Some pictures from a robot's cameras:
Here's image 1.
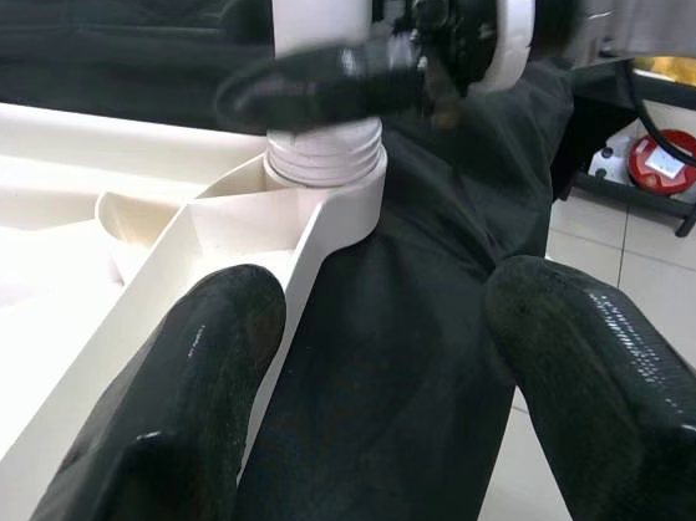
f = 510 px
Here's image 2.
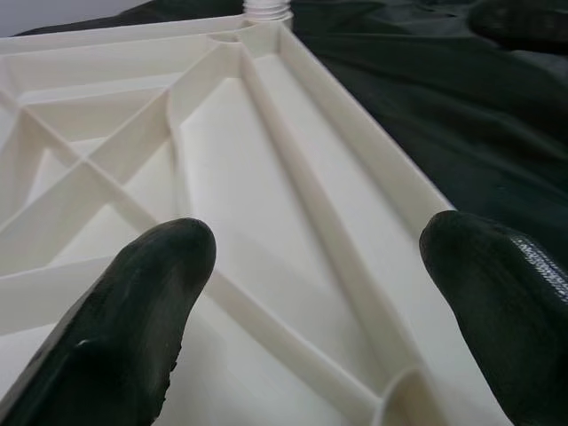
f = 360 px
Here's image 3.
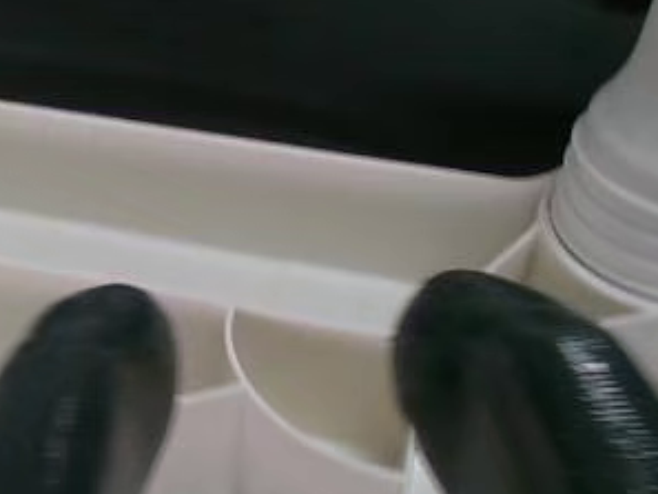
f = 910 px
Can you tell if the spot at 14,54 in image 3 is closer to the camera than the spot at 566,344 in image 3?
nope

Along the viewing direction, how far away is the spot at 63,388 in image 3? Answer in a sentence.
The spot at 63,388 in image 3 sits about 0.069 m away.

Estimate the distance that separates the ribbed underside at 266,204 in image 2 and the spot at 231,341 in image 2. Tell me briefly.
Just about 0.081 m.

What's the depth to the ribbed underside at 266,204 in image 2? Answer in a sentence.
The camera is 0.199 m from the ribbed underside at 266,204 in image 2.

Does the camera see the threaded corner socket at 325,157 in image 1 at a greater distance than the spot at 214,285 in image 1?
yep

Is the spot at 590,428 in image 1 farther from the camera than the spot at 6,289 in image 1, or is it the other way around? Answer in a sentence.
The spot at 6,289 in image 1 sits farther back.

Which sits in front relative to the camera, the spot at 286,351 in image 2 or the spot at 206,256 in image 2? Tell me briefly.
Going with the spot at 206,256 in image 2.

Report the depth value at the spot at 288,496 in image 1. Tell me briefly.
About 0.167 m from the camera.

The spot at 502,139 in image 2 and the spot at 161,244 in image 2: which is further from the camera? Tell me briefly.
The spot at 502,139 in image 2, I'd say.

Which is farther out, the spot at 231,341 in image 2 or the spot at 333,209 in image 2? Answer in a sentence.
The spot at 333,209 in image 2 is deeper.

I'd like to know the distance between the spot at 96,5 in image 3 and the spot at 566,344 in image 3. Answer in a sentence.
They're about 0.308 m apart.

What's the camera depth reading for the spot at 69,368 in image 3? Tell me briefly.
About 0.072 m.

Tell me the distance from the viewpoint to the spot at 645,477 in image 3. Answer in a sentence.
I'd say 0.065 m.

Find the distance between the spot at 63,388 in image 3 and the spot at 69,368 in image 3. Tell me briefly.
About 0.003 m.

